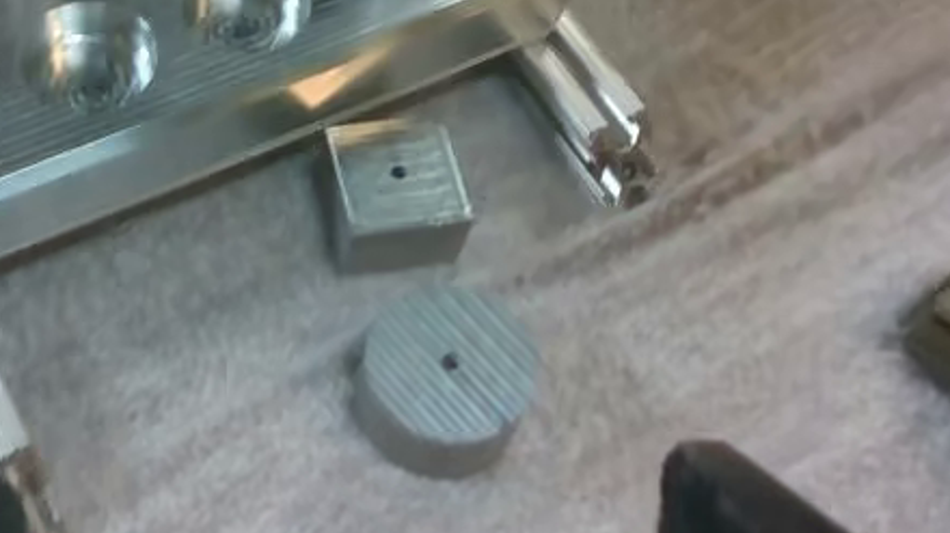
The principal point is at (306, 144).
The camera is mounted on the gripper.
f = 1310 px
quick one: x, y, z of the grey ribbed disc from the camera in m? axes x right, y down, z forward.
0.040, 0.062, 0.372
